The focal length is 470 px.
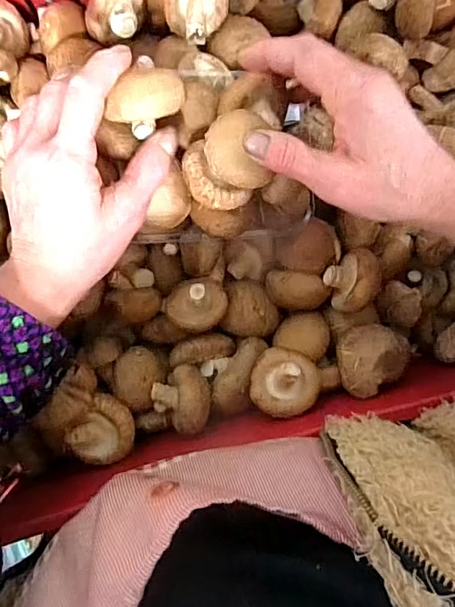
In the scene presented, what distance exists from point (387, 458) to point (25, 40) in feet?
1.343

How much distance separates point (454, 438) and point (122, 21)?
356 mm

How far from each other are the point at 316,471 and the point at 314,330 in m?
0.126

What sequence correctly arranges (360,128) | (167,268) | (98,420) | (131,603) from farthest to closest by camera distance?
(167,268) → (98,420) → (360,128) → (131,603)

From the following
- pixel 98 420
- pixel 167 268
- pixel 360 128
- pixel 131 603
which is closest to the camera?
pixel 131 603

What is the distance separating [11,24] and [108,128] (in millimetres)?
164

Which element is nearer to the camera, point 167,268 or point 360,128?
point 360,128

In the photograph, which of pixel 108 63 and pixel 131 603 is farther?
pixel 108 63

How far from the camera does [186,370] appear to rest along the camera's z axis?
337mm

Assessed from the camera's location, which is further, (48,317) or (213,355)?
(213,355)

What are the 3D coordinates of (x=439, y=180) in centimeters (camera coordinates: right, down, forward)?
(11.8, -6.8, 25.7)

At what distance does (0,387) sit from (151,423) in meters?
0.137

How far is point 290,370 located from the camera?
31.9 cm

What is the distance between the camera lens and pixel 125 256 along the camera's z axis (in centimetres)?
36.2

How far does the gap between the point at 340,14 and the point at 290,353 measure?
26.7 centimetres

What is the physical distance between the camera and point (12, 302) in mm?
260

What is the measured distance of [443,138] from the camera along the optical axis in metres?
0.337

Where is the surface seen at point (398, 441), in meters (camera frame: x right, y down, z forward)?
(0.094, 0.076, 0.252)

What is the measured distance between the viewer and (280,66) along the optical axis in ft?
0.871

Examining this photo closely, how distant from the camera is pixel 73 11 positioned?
14.94 inches

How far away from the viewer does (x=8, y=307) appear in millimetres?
251

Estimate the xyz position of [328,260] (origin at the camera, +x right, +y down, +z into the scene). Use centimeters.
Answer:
(7.6, -3.2, 34.7)

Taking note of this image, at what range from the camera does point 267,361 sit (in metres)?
0.333
